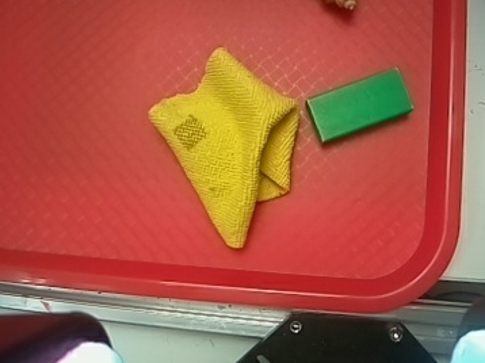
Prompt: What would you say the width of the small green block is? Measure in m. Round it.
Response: 0.03 meters

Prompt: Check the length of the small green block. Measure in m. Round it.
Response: 0.06 meters

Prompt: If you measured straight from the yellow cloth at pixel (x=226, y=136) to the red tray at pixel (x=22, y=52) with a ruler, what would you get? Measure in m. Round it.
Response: 0.16 meters

